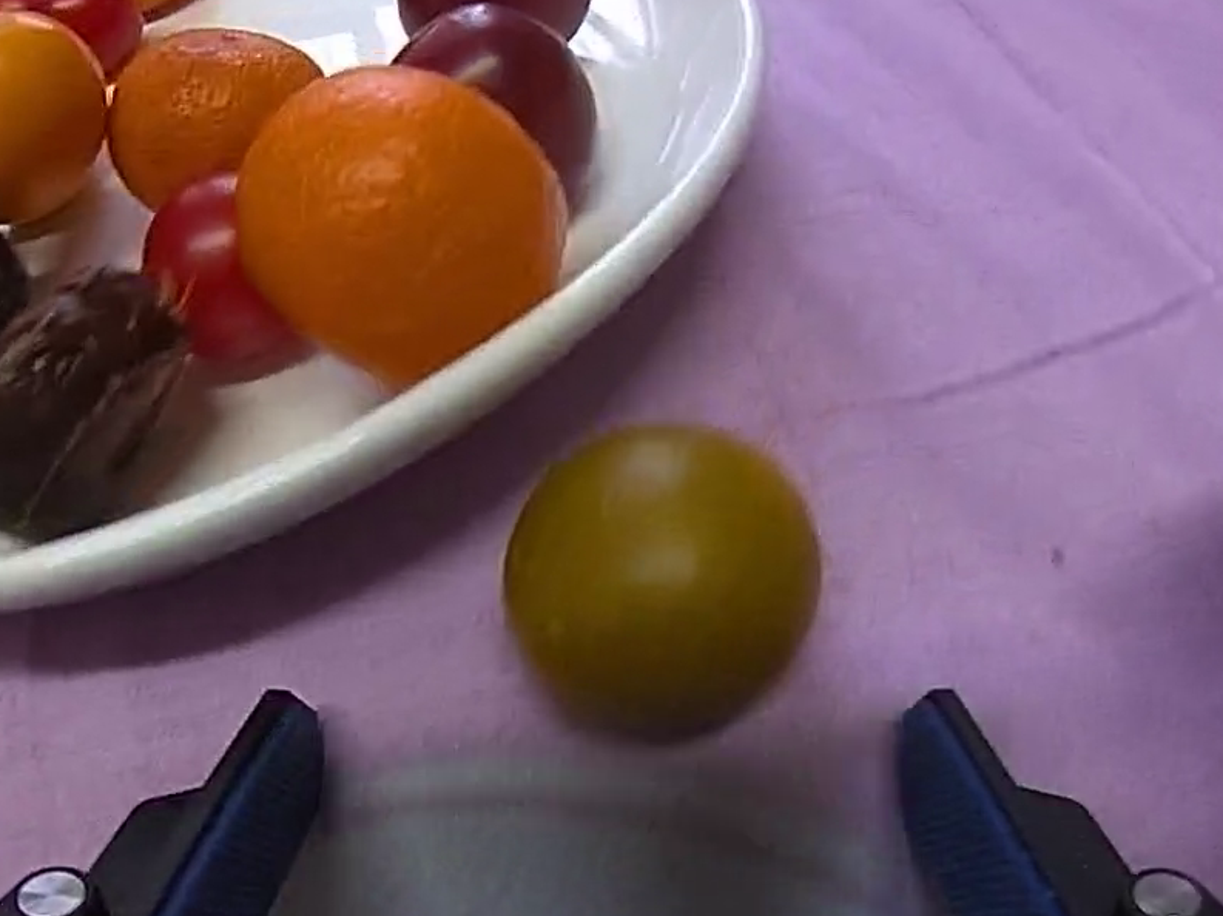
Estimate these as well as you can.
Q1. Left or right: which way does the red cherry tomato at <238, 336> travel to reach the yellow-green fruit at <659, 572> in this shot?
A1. Right

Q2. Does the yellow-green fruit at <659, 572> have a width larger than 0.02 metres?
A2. Yes

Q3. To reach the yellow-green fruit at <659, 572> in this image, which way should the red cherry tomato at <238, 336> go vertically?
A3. Down

